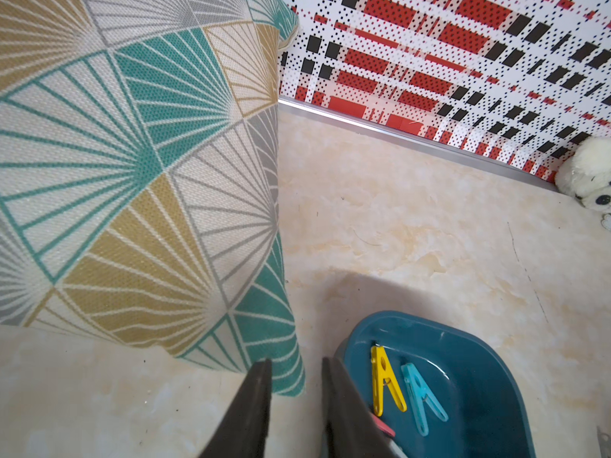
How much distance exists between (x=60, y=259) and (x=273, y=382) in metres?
0.125

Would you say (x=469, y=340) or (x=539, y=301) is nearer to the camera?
(x=469, y=340)

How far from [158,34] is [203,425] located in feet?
0.902

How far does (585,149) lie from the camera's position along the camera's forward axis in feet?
1.533

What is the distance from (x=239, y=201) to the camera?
15.7cm

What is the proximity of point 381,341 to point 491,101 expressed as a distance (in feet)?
1.432

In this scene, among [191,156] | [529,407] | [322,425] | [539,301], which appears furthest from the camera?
[539,301]

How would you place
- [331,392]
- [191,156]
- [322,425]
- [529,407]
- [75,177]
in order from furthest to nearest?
[529,407] > [322,425] > [191,156] > [75,177] > [331,392]

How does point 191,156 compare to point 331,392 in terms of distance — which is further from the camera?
point 191,156

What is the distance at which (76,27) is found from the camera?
0.136 meters

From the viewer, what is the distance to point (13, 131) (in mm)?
109

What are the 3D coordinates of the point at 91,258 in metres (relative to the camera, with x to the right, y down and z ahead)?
(-0.102, 0.013, 0.119)

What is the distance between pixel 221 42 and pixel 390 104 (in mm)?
362

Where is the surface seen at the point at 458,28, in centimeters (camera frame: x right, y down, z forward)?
(21.2, -26.2, 36.8)

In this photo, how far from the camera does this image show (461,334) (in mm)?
249

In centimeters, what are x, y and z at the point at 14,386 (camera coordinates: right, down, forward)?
(-22.3, 11.3, 19.0)

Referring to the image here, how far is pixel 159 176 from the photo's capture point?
131mm

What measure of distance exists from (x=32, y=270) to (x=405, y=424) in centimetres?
30.9

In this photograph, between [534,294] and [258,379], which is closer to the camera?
[258,379]

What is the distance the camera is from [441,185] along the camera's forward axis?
435 millimetres

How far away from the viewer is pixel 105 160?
4.78 inches

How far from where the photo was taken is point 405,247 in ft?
1.182

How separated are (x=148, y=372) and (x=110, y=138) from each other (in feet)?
0.613
